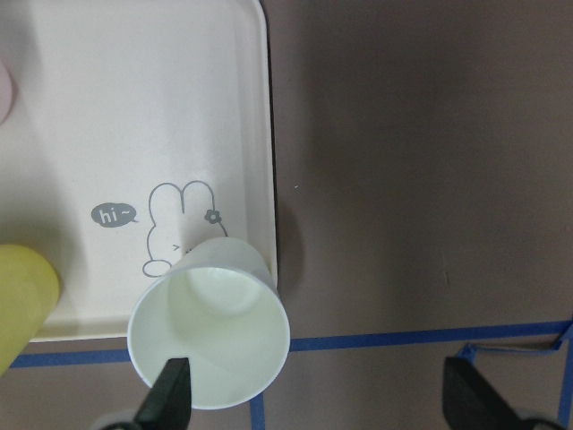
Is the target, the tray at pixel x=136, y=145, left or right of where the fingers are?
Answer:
left
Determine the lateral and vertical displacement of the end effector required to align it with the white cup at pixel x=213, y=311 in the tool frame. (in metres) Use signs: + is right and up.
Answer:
-0.065, -0.022
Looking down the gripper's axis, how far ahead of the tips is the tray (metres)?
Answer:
0.109
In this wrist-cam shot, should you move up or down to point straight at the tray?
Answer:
up
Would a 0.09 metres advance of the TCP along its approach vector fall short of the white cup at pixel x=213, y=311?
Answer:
Yes
